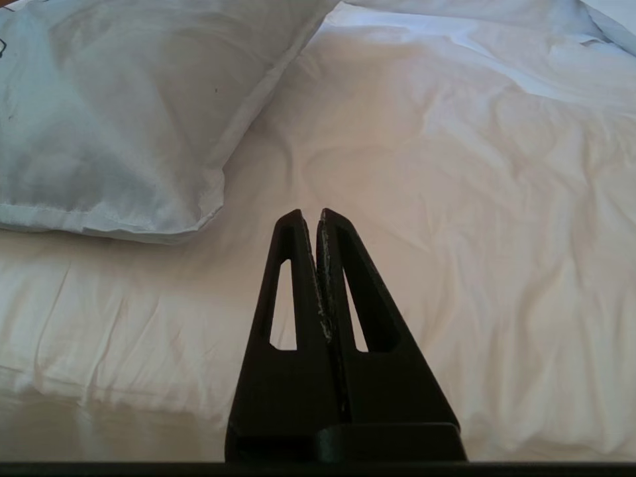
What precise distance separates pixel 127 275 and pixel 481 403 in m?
0.29

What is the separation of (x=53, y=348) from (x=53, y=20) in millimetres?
257

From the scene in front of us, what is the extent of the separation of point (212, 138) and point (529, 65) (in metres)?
0.59

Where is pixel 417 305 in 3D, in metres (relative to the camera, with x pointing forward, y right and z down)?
(0.340, 0.077, 0.052)

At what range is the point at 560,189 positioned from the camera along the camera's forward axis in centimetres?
45.4

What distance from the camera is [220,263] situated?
0.36m

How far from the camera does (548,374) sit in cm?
31.2

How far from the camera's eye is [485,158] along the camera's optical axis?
0.49 metres

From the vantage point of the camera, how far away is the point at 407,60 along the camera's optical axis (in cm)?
68.9

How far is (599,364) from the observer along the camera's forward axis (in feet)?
1.04

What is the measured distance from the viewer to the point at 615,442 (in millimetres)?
296

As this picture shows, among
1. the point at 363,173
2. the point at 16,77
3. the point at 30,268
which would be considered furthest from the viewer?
the point at 363,173

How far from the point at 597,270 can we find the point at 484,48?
50.2cm

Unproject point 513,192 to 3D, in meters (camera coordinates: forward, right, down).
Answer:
(0.446, 0.196, -0.046)

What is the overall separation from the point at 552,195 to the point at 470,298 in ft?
0.57

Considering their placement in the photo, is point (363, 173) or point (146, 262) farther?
point (363, 173)

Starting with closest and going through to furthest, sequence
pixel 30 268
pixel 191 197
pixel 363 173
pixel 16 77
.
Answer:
pixel 191 197 → pixel 16 77 → pixel 30 268 → pixel 363 173

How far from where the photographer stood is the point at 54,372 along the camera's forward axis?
1.015ft

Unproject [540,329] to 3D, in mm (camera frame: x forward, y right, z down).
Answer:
(331, 165, 68)

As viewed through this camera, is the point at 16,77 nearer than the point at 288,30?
Yes

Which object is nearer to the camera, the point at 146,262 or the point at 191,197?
the point at 191,197

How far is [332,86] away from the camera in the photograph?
2.017ft

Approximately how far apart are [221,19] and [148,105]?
16.0cm
